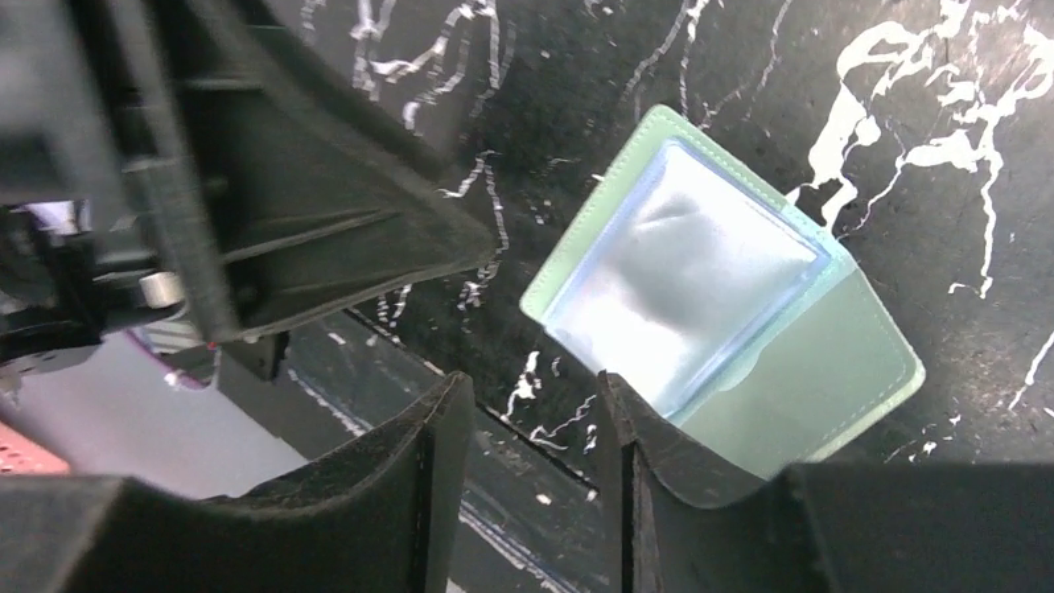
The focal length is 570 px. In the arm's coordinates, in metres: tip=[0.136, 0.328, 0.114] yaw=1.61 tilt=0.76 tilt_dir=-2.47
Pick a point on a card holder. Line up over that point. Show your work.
Card holder: pixel (740, 324)
Where the gripper would land: (649, 305)
Offset right in the picture ≈ 0.034 m
Offset up in the picture ≈ -0.003 m
Picture right, in the arm's axes = (cos(yaw), sin(yaw)) = (cos(1.61), sin(1.61)) = (-0.039, 0.999)
Picture up, in the arm's axes = (-sin(yaw), cos(yaw)) = (-0.999, -0.039)
Move = offset right × picture right + offset up × picture up = 0.034 × (-0.039, 0.999) + (-0.003) × (-0.999, -0.039) = (0.002, 0.034) m
New position = tip + move = (0.136, 0.328) + (0.002, 0.034) = (0.138, 0.362) m
Length of the move = √(0.002² + 0.034²) = 0.034 m
Lined up before moving (within 0.02 m)? 0.034 ≥ 0.02, so no
